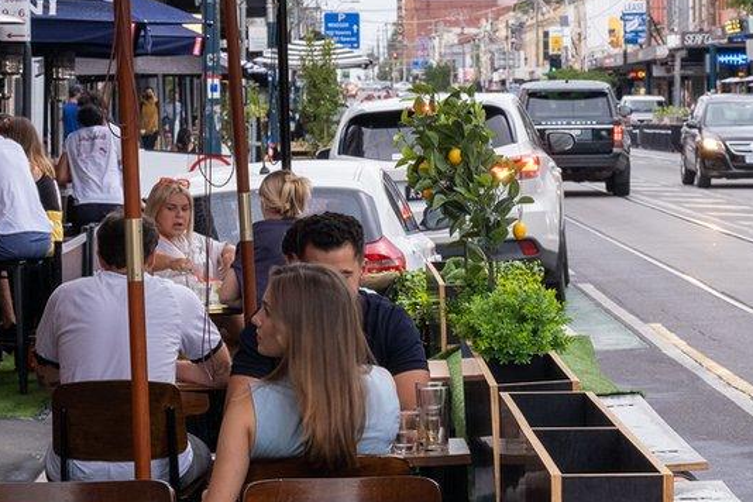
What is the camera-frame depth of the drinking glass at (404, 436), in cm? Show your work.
Edges: (407, 410), (404, 456)
Real size parallel to the image plane: about 14.2 cm
Apparent size = sqrt((407 - 404)^2 + (456 - 410)^2) = 46 px
Focal length: about 1840 px
Depth = focal length * real size / apparent size = 1840 * 14.2 / 46 = 568.0 cm
